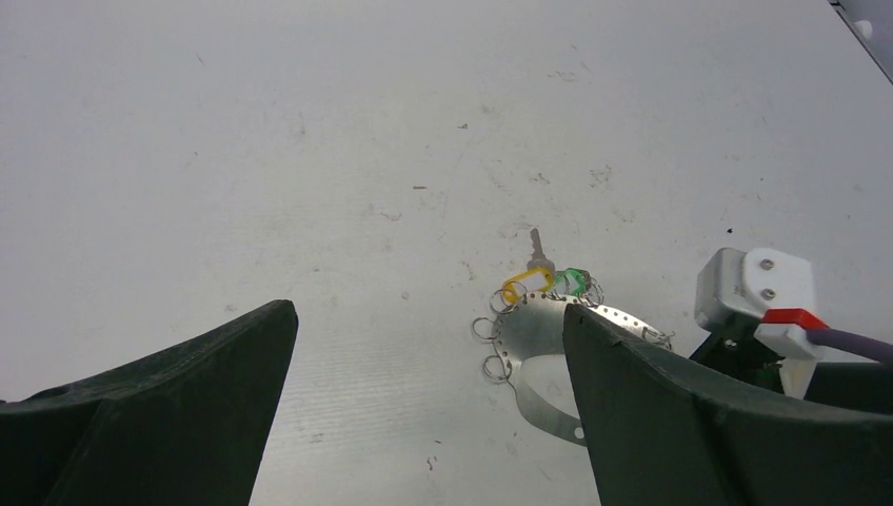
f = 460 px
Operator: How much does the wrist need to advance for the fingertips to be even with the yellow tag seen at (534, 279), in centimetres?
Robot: About 16.4 cm.
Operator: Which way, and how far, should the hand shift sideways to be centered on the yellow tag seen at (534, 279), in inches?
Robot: 3.3 in right, approximately.
